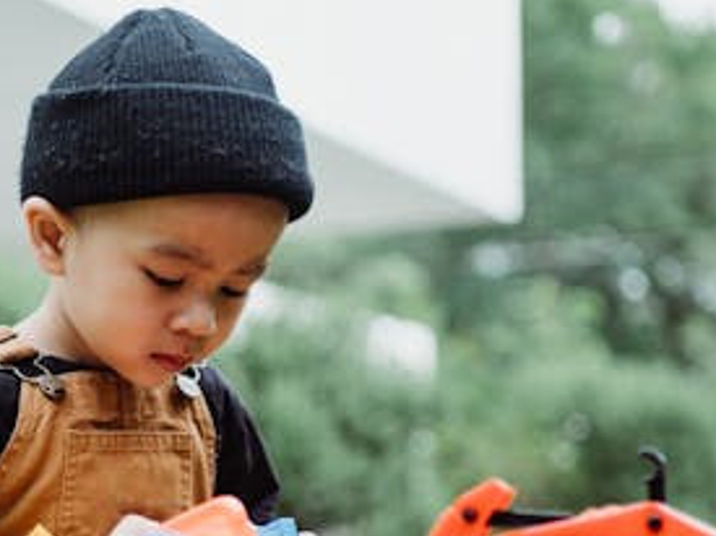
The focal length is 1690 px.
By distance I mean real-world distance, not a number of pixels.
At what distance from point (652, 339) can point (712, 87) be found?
12.7 feet

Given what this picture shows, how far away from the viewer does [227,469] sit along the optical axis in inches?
98.7

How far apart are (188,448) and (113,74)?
0.56 metres

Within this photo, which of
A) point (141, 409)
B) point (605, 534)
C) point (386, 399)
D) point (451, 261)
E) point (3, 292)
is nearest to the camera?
point (605, 534)

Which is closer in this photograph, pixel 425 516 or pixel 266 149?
pixel 266 149

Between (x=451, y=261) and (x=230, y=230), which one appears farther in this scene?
(x=451, y=261)

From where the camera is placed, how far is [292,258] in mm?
21056

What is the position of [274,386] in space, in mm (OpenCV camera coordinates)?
(-436, 620, 8823)

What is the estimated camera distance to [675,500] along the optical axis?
1215cm

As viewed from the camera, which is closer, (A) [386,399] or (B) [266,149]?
(B) [266,149]

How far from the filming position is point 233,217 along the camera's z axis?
82.7 inches

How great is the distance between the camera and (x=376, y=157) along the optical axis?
842 centimetres

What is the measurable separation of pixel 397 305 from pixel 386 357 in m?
2.46

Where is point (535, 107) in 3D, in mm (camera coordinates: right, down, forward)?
(2628, -2367, 25452)

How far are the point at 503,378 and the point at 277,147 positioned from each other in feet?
36.7

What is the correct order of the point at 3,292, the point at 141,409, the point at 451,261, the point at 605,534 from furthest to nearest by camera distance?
1. the point at 451,261
2. the point at 3,292
3. the point at 141,409
4. the point at 605,534

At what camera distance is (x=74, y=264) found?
218 centimetres

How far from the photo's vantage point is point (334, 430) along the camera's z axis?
899 centimetres

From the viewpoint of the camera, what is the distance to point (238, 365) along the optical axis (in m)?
8.89

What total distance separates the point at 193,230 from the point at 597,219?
77.0 feet

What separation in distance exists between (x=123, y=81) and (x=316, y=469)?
22.3ft

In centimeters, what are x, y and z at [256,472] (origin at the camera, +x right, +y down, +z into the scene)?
(-15, 31, 253)

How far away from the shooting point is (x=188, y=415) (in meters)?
2.39
